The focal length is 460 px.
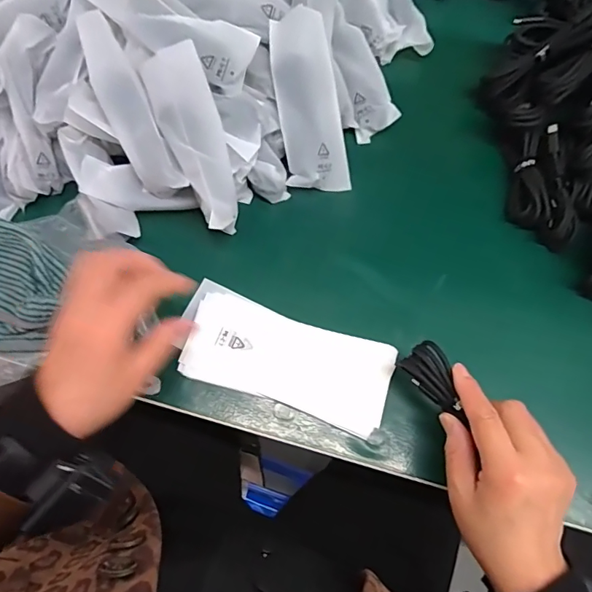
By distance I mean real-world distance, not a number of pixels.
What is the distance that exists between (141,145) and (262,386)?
0.770 feet

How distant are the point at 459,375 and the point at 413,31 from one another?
357mm

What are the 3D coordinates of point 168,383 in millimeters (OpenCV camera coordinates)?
(-111, 76, 379)

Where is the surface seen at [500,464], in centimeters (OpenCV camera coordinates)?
(13.1, 11.0, 30.0)

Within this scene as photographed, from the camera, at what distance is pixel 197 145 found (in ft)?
1.313

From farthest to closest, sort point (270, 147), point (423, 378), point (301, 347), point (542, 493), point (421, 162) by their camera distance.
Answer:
point (421, 162) → point (270, 147) → point (301, 347) → point (423, 378) → point (542, 493)

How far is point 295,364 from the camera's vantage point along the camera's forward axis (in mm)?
401

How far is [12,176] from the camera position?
0.405 meters

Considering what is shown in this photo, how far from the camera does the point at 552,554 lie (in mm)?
305

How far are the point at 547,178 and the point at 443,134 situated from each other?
112mm

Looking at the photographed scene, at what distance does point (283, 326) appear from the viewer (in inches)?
16.20

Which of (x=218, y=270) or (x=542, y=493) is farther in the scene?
(x=218, y=270)

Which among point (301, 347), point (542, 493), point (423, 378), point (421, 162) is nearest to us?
point (542, 493)

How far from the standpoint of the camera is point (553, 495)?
30.1cm

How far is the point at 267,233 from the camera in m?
0.468

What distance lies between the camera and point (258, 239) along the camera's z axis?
46.7 centimetres

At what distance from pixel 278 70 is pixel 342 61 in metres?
0.074

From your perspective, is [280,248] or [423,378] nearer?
[423,378]

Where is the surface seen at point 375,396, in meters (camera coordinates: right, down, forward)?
(0.066, 0.087, 0.392)

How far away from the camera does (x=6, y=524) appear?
0.908 ft

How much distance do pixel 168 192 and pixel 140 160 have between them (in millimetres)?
36

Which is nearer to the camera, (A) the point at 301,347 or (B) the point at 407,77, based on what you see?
(A) the point at 301,347

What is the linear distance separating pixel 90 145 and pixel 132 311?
0.210 m
